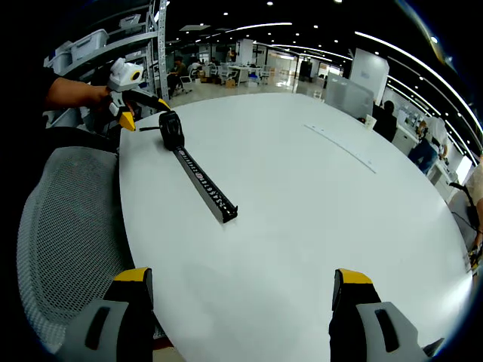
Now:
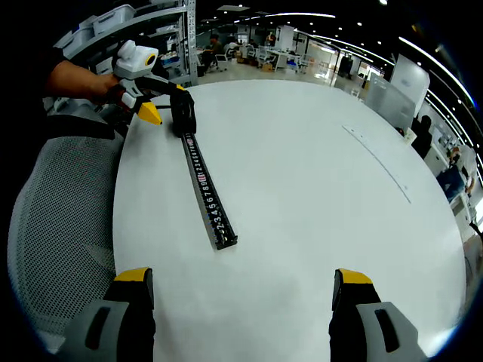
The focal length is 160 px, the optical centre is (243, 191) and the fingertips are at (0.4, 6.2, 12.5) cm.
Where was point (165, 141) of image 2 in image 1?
[159, 154]
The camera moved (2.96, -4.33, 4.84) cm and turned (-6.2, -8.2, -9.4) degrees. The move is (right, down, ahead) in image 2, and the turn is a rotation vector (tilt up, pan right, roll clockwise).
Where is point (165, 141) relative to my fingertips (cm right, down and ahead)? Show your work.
In image 1: (159, 154)
Lens distortion: significant, but it mostly cancels in the depth
Without the rotation = (159, 154) rotated by (6.2, 8.2, 9.4) degrees = (192, 127)
Shift in x = 192 - 165 = 27 px
Pixels from centre = 192 - 243 = -51 px
Depth = (focal length · move right - pixels from centre · move ahead) / shift = (160 · 2.96 - (-51) · 4.84) / 27 = (473.6 - (-246.84)) / 27 = 720.44 / 27 = 26.7 cm
Right of the camera ≈ -14.8 cm
Down from the camera ≈ -9.5 cm
Offset = (right, down, depth) - fingertips = (-14.8, -9.5, 26.7) - (0.4, 6.2, 12.5) = (-15.2, -15.7, 14.2) cm
If I closed now, would that point be between the fingertips? no
